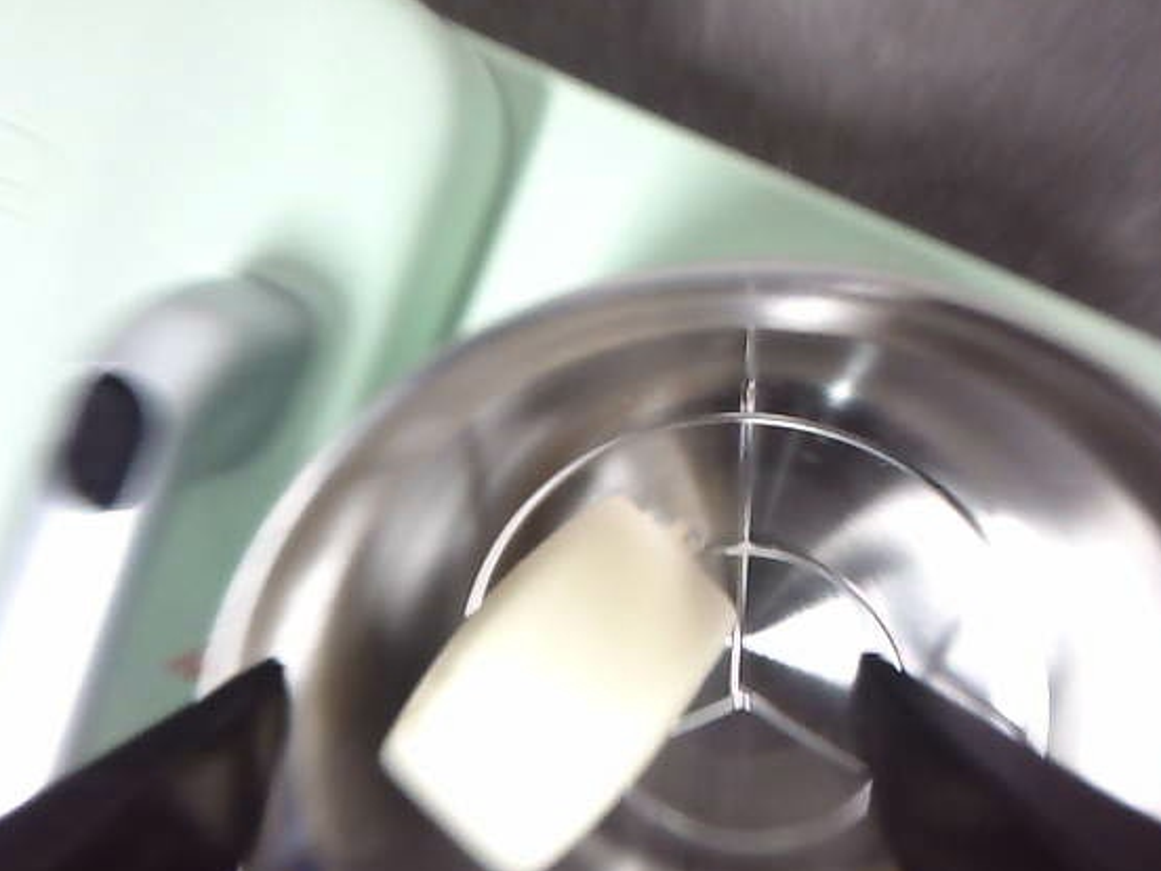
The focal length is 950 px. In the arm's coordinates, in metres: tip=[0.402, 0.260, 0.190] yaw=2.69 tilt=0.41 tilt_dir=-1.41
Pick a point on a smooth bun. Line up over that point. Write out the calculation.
Smooth bun: pixel (533, 726)
Where the gripper would land: (610, 647)
Error right in the image ≈ -0.011 m
Error up in the image ≈ -0.013 m
Image right, in the arm's axes = (cos(yaw), sin(yaw)) = (cos(2.69), sin(2.69)) = (-0.900, 0.436)
Image up, in the arm's axes = (-sin(yaw), cos(yaw)) = (-0.436, -0.900)
Move = error right * image right + error up * image up = -0.011 * (-0.900, 0.436) + (-0.013) * (-0.436, -0.900) = (0.016, 0.007) m
Goal = tip + move = (0.402, 0.260) + (0.016, 0.007) = (0.418, 0.267) m
Length of the move = sqrt(0.016^2 + 0.007^2) = 0.017 m
Lined up to begin with (within 0.02 m)? 0.017 < 0.02, so yes
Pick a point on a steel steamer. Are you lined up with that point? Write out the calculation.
Steel steamer: pixel (869, 548)
Where the gripper would land: (610, 647)
Error right in the image ≈ 0.040 m
Error up in the image ≈ 0.012 m
Image right, in the arm's axes = (cos(yaw), sin(yaw)) = (cos(2.69), sin(2.69)) = (-0.900, 0.436)
Image up, in the arm's axes = (-sin(yaw), cos(yaw)) = (-0.436, -0.900)
Move = error right * image right + error up * image up = 0.040 * (-0.900, 0.436) + 0.012 * (-0.436, -0.900) = (-0.041, 0.007) m
Goal = tip + move = (0.402, 0.260) + (-0.041, 0.007) = (0.361, 0.267) m
Length of the move = sqrt((-0.041)^2 + 0.007^2) = 0.042 m
Lined up (within 0.02 m)? 0.042 >= 0.02, so no
